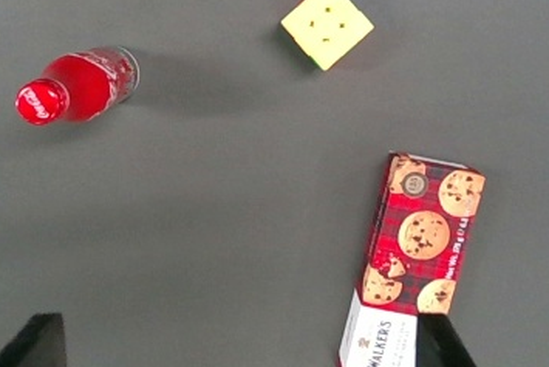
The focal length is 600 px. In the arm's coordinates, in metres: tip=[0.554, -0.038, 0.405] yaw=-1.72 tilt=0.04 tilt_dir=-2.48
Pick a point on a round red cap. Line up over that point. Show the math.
Round red cap: pixel (40, 101)
Where the gripper would land: (249, 107)
Offset right in the image ≈ -0.129 m
Offset up in the image ≈ 0.032 m
Image right, in the arm's axes = (cos(yaw), sin(yaw)) = (cos(-1.72), sin(-1.72)) = (-0.149, -0.989)
Image up, in the arm's axes = (-sin(yaw), cos(yaw)) = (0.989, -0.149)
Move = offset right × image right + offset up × image up = -0.129 × (-0.149, -0.989) + 0.032 × (0.989, -0.149) = (0.051, 0.123) m
Goal = tip + move = (0.554, -0.038) + (0.051, 0.123) = (0.605, 0.085) m
Distance to move = √(0.051² + 0.123²) = 0.133 m
Lined up before moving (within 0.02 m)? 0.133 ≥ 0.02, so no
